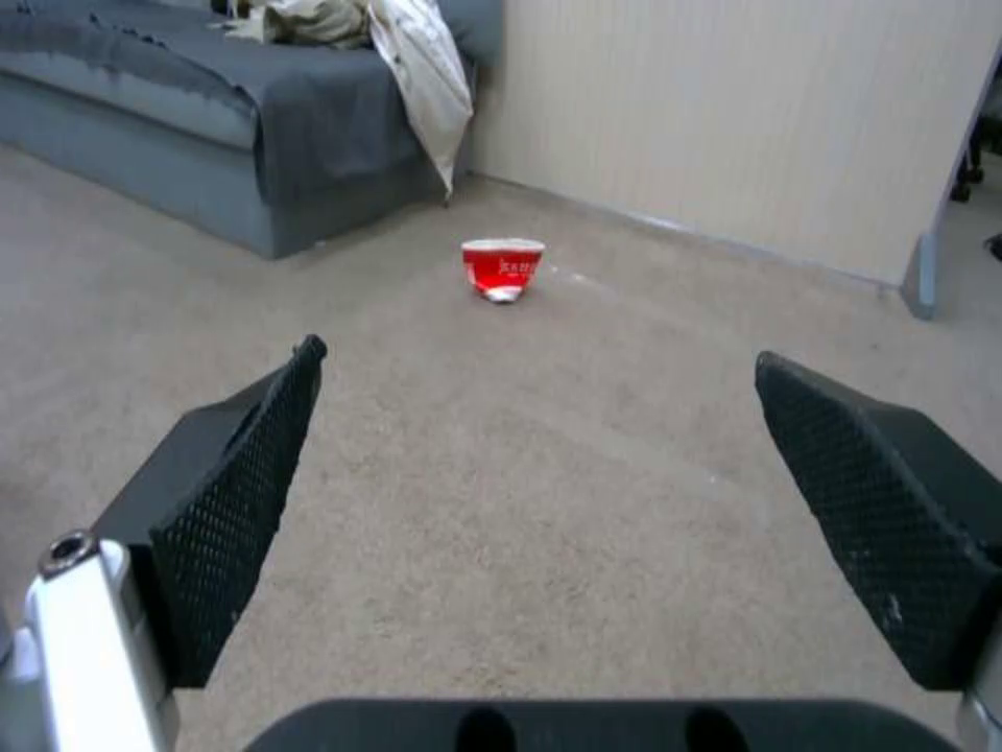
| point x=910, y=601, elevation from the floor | 32.3 cm. |
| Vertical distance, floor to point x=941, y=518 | 33.6 cm. |
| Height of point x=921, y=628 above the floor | 32.2 cm. |
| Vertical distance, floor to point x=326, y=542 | 0.0 cm. |
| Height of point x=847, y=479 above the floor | 32.8 cm. |
